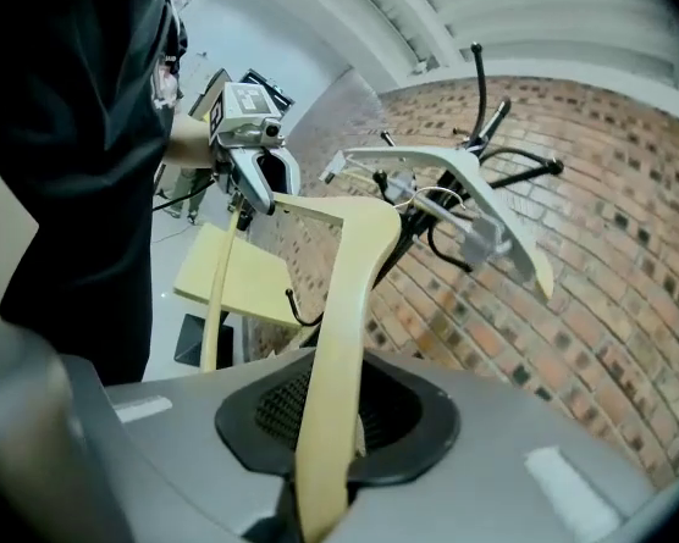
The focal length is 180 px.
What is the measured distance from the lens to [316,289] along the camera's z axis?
95.4 cm

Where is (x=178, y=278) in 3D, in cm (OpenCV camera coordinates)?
(-60.3, 3.7, 57.0)

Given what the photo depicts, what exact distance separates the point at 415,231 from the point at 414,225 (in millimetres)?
11

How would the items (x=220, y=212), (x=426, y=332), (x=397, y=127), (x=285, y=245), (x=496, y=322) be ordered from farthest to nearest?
(x=220, y=212) > (x=285, y=245) > (x=397, y=127) > (x=426, y=332) > (x=496, y=322)

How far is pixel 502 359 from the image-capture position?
33.6cm

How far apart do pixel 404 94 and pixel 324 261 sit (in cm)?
146.4

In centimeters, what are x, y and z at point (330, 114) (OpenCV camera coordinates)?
(-15.6, -249.7, 235.5)

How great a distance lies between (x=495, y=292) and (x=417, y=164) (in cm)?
38.3

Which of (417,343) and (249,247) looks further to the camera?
(249,247)

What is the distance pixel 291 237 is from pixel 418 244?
108.2cm

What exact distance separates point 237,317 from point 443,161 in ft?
5.853

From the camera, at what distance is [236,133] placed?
0.193 m

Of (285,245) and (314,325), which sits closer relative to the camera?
(314,325)

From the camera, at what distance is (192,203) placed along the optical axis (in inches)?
75.42

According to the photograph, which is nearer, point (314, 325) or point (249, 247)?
point (314, 325)

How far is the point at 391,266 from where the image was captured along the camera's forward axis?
0.338 m

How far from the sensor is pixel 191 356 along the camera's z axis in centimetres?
95.8

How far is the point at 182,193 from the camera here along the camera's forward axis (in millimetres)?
1691

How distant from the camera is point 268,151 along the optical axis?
8.93 inches

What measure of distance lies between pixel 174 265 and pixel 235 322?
31.72 inches

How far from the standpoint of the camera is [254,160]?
207mm

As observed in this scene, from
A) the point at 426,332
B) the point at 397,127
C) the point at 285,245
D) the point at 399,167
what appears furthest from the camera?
the point at 285,245

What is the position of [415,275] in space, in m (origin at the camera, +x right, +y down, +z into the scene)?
(0.255, 0.014, 0.592)
